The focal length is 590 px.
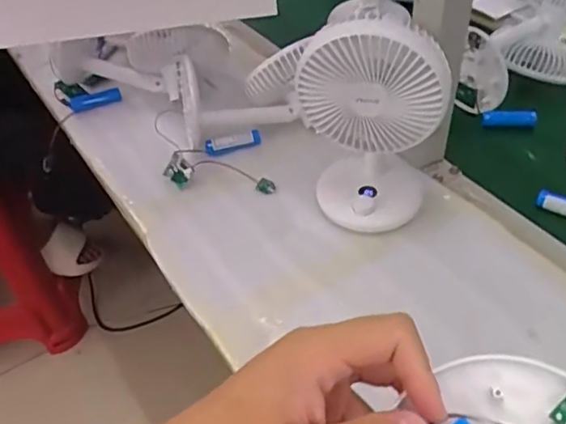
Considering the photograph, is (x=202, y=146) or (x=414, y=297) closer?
(x=414, y=297)

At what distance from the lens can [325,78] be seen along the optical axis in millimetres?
501

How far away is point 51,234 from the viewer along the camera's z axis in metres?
1.426

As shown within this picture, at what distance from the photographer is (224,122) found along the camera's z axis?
71.6 centimetres

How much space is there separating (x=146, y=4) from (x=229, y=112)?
17.9 cm

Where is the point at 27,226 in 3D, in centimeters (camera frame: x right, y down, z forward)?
(-59.6, 3.5, 137.4)

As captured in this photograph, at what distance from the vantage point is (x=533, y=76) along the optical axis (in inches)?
30.10

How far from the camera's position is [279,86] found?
0.706 metres

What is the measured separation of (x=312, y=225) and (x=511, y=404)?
1.211ft

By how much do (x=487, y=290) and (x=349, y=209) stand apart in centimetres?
15.3

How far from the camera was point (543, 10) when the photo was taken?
757 mm

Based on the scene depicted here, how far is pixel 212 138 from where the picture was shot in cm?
71.2

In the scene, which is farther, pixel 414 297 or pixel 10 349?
pixel 10 349

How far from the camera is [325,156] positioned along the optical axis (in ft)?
2.173

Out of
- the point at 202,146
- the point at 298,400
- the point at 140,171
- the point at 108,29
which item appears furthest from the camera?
the point at 140,171

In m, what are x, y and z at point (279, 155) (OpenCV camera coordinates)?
(-0.004, -0.067, 0.702)

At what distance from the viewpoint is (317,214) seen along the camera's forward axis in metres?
0.613

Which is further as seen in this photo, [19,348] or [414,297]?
[19,348]

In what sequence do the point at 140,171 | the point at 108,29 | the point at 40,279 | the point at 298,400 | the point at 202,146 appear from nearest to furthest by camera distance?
the point at 298,400 < the point at 108,29 < the point at 202,146 < the point at 140,171 < the point at 40,279

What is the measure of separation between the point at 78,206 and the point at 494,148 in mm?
945

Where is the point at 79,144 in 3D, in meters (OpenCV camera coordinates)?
(-0.272, -0.091, 0.788)

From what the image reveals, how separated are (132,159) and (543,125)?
0.563 meters

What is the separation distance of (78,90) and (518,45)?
2.013ft
